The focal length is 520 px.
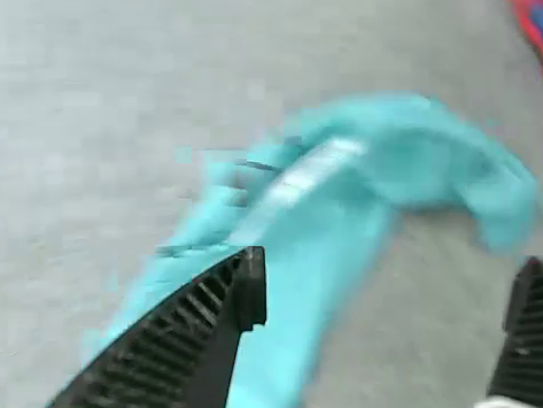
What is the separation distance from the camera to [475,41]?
0.32 m

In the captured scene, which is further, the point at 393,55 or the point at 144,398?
the point at 393,55

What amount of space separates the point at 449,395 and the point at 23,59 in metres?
0.33

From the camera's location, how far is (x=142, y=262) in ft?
1.04

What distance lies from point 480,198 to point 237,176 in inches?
5.62

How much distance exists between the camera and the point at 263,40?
0.33 metres

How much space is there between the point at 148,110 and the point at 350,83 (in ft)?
0.42

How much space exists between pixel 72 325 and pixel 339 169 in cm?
18.1

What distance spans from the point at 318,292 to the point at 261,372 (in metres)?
0.06

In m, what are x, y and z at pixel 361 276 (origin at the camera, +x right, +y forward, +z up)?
(0.054, 0.315, -0.043)

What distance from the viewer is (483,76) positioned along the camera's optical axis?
12.73 inches

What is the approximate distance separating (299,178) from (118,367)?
22.8 centimetres

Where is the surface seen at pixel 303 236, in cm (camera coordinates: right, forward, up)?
(1.9, 31.4, -1.9)

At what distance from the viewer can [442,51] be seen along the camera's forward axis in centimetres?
32.4

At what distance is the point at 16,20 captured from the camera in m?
0.33

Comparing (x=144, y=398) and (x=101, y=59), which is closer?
(x=144, y=398)

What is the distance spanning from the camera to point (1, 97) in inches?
12.73

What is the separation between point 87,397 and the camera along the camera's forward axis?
0.09m

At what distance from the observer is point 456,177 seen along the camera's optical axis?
0.30 m

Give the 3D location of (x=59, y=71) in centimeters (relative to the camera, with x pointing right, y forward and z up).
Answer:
(-13.1, 32.4, 8.1)
